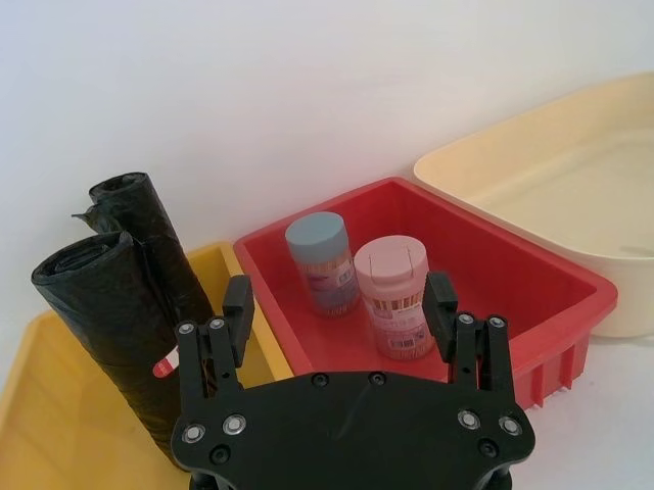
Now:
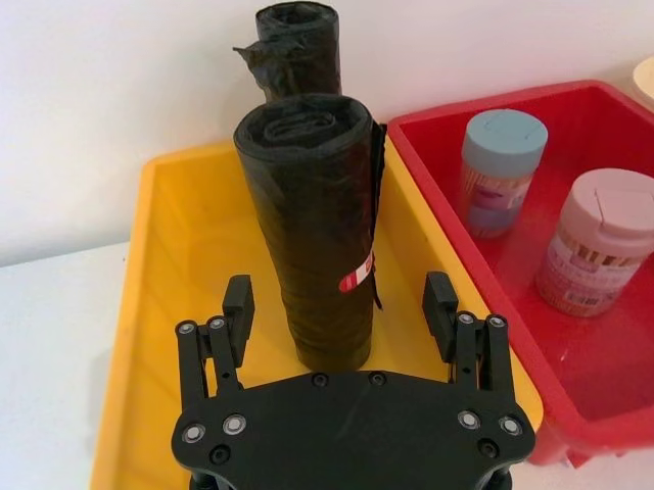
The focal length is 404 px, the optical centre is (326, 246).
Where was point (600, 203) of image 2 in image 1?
[371, 264]
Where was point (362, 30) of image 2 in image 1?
[191, 181]
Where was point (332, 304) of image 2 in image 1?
[157, 390]
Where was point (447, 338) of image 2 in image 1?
on the gripper
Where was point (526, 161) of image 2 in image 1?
[334, 246]
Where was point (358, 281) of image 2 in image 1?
[172, 365]
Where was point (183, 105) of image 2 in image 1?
hidden
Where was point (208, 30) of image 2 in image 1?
[67, 205]
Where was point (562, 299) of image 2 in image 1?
[390, 348]
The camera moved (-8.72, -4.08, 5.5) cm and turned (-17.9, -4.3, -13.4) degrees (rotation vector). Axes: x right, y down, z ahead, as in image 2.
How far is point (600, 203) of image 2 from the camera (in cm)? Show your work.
Match in image 1: (371, 264)
Lens distortion: small
Without the rotation = (371, 264) rotated by (17.9, 4.3, 13.4) degrees = (413, 150)
Shift in x = 413 − 600 = -187 px
Pixels from centre = 413 − 326 = 87 px
Depth = (focal length × move right − pixels from centre × move ahead) ÷ shift = (404 × (-8.72) − 87 × 5.5) ÷ (-187) = (-3522.88 − 478.5) ÷ (-187) = -4001.38 ÷ (-187) = 21.4 cm
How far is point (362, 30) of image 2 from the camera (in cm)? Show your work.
Match in image 1: (191, 181)
Lens distortion: small
Without the rotation = (191, 181) rotated by (17.9, 4.3, 13.4) degrees = (246, 13)
Shift in x = 246 − 362 = -116 px
Pixels from centre = 246 − 326 = -80 px
Depth = (focal length × move right − pixels from centre × move ahead) ÷ shift = (404 × (-8.72) − (-80) × 5.5) ÷ (-116) = (-3522.88 − (-440)) ÷ (-116) = -3082.88 ÷ (-116) = 26.6 cm
